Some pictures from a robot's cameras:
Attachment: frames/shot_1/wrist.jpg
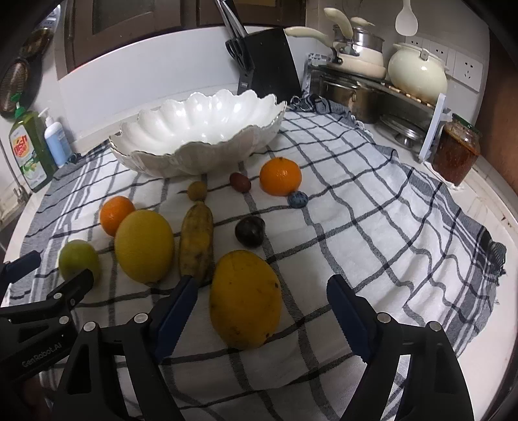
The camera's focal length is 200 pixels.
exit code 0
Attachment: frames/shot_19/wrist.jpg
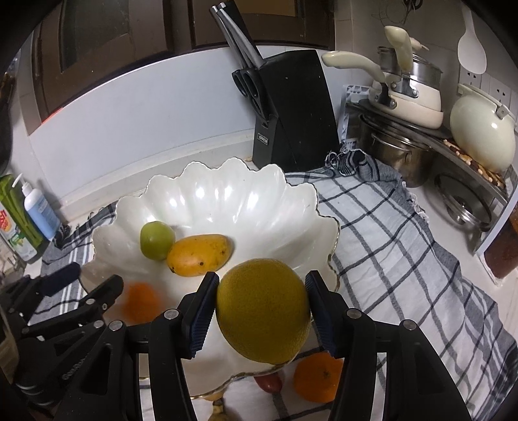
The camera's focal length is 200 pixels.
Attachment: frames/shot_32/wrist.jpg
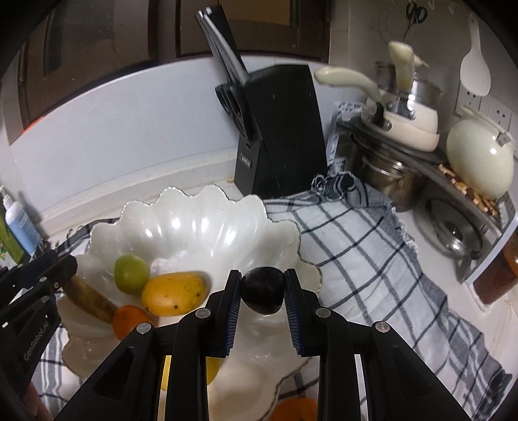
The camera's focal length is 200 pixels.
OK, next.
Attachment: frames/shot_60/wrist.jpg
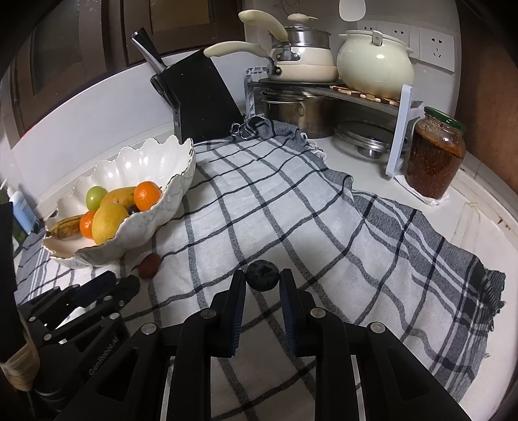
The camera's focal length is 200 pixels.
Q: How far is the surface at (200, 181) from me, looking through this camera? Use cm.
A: The depth is 31.9 centimetres.
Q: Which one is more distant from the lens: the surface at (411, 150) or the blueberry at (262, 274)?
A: The surface at (411, 150) is farther.
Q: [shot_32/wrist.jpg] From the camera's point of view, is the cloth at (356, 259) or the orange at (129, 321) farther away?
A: I think the cloth.
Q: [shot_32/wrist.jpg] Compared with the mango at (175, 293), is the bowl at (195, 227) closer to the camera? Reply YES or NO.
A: NO
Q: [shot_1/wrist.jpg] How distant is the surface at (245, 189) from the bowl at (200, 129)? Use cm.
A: That's roughly 22.2 centimetres.
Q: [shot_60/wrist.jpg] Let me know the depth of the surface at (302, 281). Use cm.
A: About 18.1 centimetres from the camera.
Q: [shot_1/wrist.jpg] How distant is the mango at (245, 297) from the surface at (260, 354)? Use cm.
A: About 4.5 centimetres, straight-line.
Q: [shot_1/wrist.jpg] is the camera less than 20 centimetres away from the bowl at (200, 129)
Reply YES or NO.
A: NO
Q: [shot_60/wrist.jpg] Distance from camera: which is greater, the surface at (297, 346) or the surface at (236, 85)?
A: The surface at (236, 85) is the farther one.
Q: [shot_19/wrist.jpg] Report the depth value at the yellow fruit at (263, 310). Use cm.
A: 8.1 centimetres.
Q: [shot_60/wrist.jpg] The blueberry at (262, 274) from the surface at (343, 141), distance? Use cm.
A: Around 42.6 centimetres.
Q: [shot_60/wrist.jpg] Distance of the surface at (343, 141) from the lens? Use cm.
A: The camera is 42.1 centimetres from the surface at (343, 141).
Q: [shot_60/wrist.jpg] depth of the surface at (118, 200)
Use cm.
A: Its depth is about 24.2 centimetres.
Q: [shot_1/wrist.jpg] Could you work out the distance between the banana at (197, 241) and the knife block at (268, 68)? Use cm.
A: Roughly 44.1 centimetres in a straight line.
